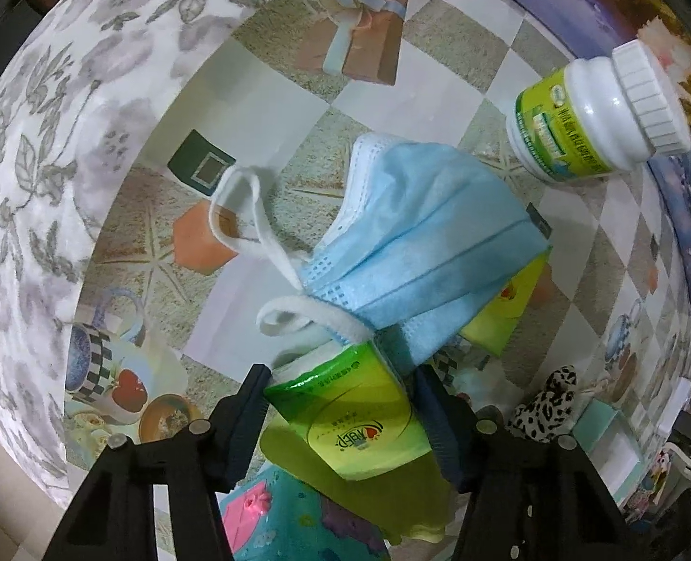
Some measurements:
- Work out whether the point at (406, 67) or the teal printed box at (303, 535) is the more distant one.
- the point at (406, 67)
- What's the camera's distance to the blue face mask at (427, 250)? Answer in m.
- about 0.085 meters
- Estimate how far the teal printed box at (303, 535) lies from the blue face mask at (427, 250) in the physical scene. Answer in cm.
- about 11.3 centimeters
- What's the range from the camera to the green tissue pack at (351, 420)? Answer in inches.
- about 4.0 inches
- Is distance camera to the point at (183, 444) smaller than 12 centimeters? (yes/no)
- yes
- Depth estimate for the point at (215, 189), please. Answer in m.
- about 0.111 meters
